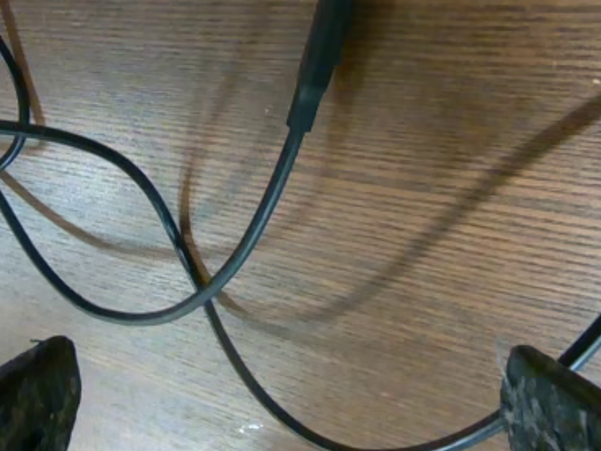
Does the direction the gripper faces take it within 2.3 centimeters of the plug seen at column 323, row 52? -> No.
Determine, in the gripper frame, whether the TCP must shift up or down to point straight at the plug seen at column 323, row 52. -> up
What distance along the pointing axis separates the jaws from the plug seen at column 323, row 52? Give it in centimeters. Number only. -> 4.9
